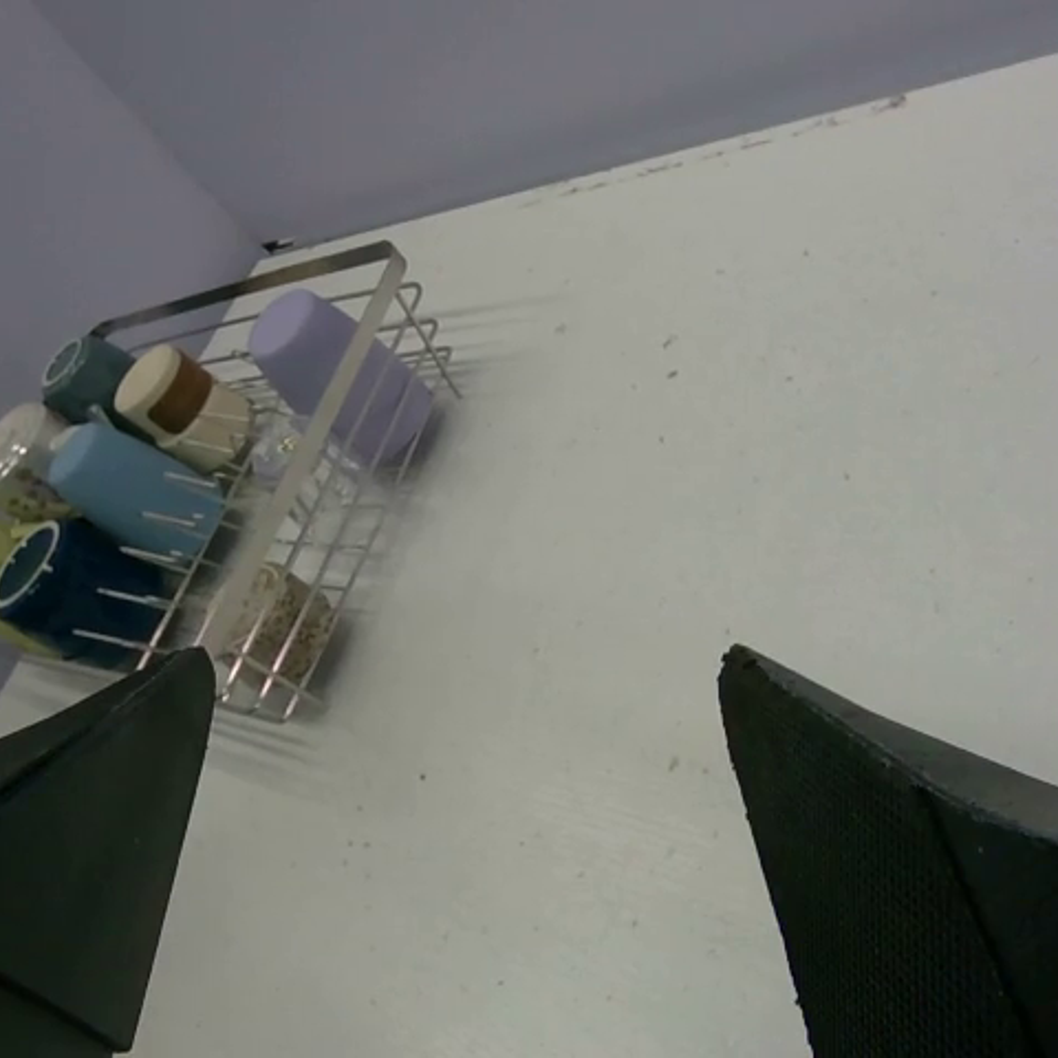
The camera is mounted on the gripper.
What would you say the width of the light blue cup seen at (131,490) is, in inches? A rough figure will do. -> 3 inches
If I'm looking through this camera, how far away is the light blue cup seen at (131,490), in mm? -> 599 millimetres
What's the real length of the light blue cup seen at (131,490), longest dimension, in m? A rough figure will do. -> 0.12 metres
